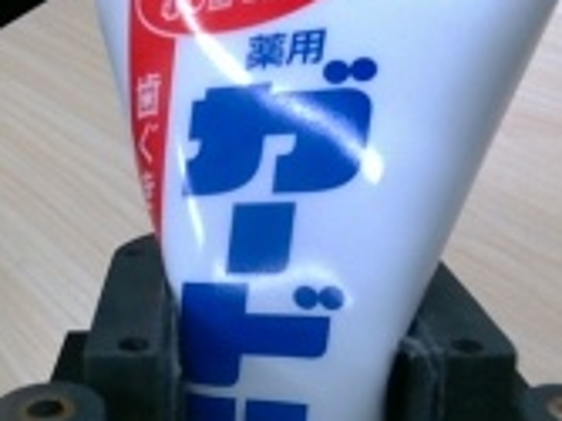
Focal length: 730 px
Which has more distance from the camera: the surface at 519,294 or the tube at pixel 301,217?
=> surface at 519,294
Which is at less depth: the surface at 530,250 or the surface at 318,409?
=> surface at 318,409
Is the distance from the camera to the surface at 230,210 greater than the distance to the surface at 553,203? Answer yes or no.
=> no
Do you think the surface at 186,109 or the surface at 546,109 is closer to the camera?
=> surface at 186,109
